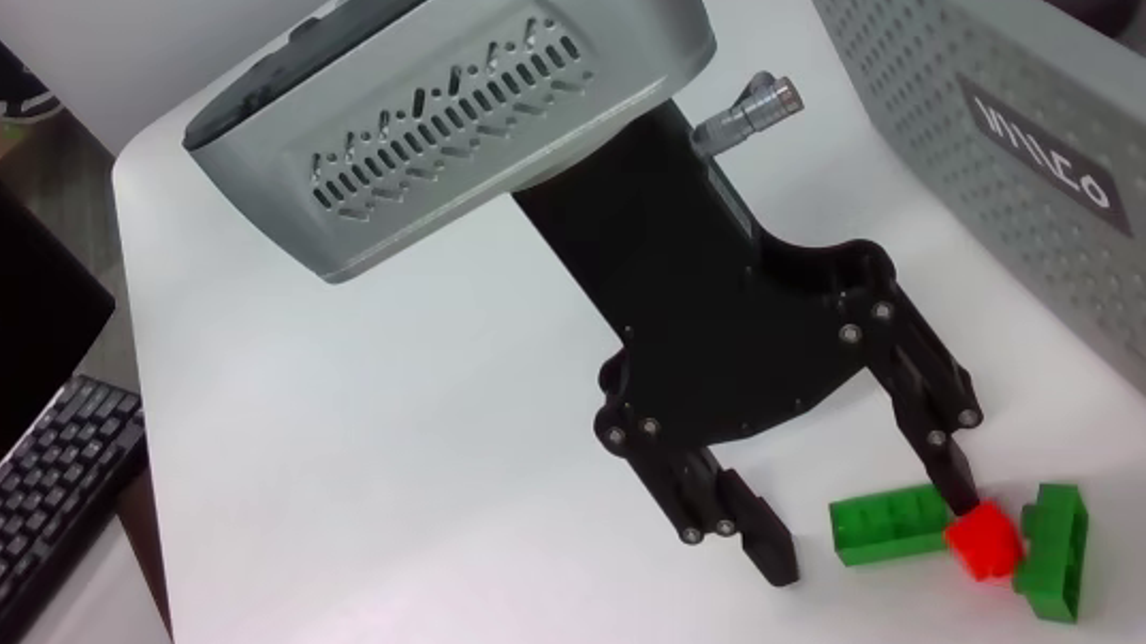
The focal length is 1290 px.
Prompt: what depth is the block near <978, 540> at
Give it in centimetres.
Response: That's 33.7 centimetres.

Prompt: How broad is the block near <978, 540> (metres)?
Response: 0.017 metres, roughly.

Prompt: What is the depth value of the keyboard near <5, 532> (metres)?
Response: Close to 0.851 metres.

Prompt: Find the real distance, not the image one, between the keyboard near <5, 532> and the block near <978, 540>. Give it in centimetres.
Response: Somewhere around 69.1 centimetres.

